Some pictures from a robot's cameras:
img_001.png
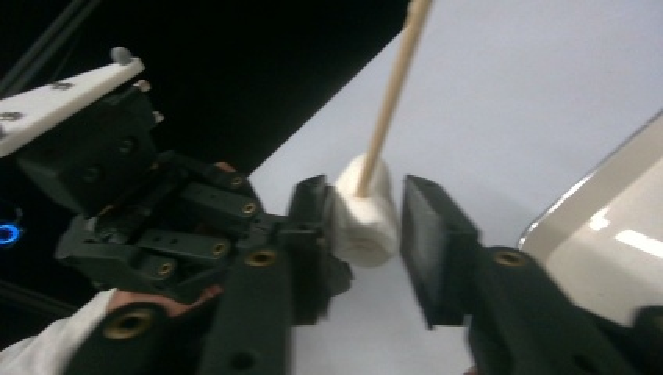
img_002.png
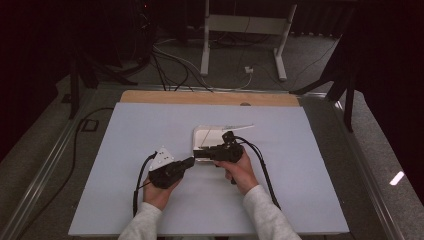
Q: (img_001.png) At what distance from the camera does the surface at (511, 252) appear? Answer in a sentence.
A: I'd estimate 3 inches.
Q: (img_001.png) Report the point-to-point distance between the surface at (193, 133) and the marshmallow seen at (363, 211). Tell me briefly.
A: roughly 41 inches
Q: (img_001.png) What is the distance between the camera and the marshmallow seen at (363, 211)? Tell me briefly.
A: 4 inches, roughly.
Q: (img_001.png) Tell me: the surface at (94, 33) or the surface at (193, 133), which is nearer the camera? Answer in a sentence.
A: Pretty sure it's the surface at (94, 33).
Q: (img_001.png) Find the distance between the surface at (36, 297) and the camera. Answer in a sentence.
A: I'd say 44 inches.
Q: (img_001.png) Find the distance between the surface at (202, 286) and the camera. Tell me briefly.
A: Around 5 inches.
